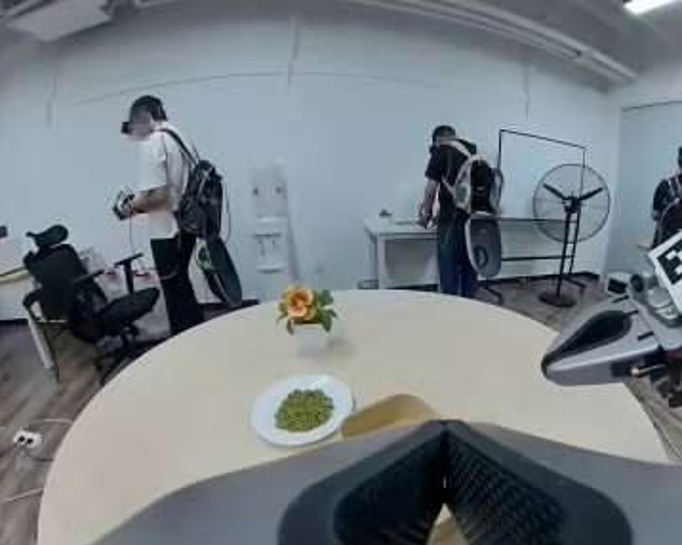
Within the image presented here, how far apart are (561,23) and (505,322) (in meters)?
3.616

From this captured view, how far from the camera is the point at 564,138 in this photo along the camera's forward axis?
8.404ft

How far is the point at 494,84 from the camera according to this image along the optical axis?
247.1 cm

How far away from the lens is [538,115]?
8.288 ft

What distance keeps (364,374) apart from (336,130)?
2.591m

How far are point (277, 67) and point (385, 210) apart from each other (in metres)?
1.706

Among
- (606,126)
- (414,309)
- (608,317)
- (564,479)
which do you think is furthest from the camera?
(606,126)

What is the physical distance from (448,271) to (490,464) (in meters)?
2.183

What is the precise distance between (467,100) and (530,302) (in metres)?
2.242

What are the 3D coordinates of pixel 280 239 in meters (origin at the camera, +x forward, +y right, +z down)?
(2.696, -0.543, -0.297)

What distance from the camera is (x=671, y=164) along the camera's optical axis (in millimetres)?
1649

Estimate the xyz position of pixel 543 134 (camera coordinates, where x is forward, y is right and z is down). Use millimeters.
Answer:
(2575, 2219, -1669)

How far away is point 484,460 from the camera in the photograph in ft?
0.225

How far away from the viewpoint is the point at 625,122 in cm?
217.6

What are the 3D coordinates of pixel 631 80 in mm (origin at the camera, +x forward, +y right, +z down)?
(1937, 3268, -2482)

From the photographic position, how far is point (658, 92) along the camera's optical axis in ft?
5.340

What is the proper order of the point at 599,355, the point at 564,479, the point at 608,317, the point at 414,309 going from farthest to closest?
1. the point at 414,309
2. the point at 608,317
3. the point at 599,355
4. the point at 564,479

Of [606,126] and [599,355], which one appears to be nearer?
[599,355]

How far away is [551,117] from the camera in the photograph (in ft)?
8.255

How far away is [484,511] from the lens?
6.6cm

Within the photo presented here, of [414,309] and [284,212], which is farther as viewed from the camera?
[284,212]

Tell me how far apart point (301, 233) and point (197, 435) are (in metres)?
2.520
